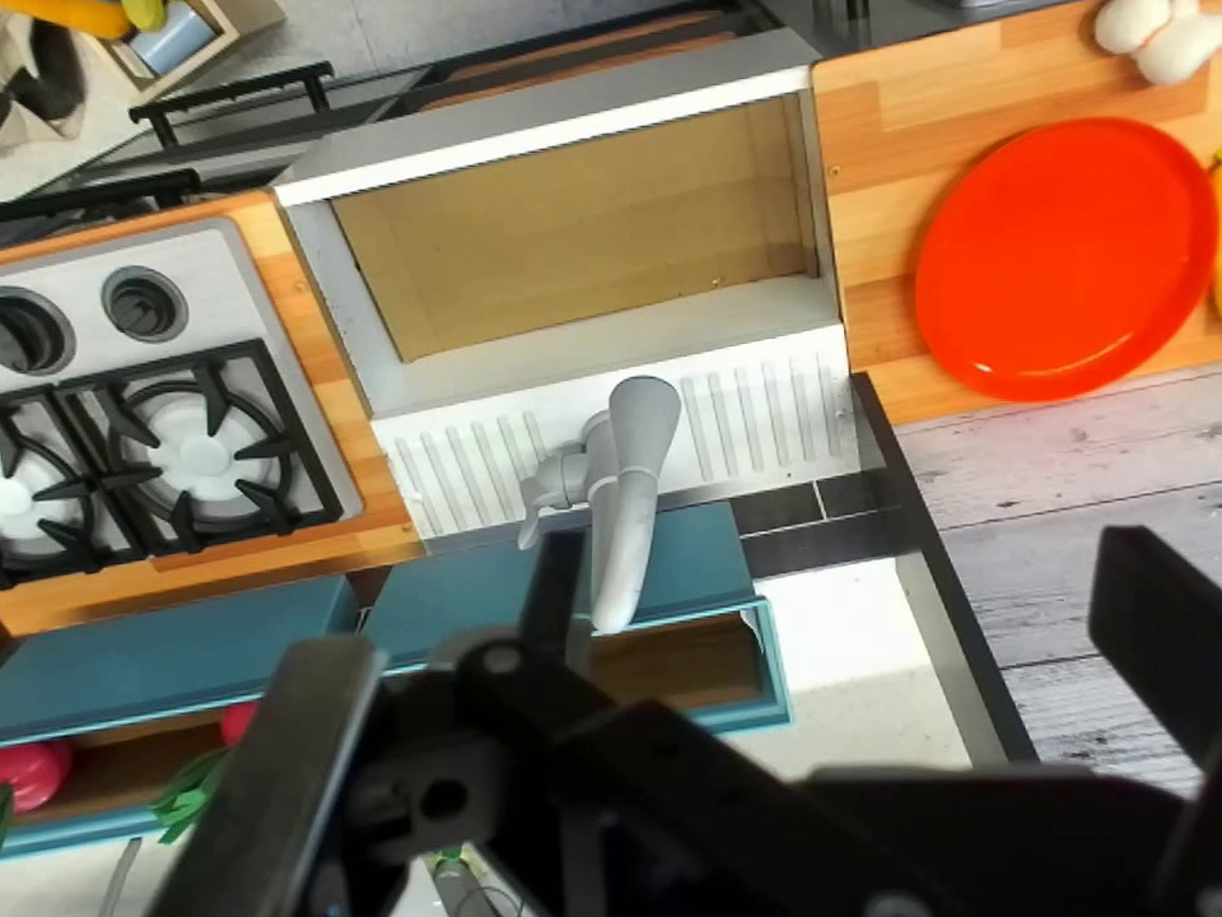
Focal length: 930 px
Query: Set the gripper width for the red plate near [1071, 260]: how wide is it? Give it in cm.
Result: It measures about 18.5 cm.
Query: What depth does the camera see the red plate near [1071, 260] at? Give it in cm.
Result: Close to 58.9 cm.
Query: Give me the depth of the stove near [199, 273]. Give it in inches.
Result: It's about 24.2 in away.
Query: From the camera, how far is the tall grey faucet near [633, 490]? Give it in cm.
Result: The camera is 59.6 cm from the tall grey faucet near [633, 490].
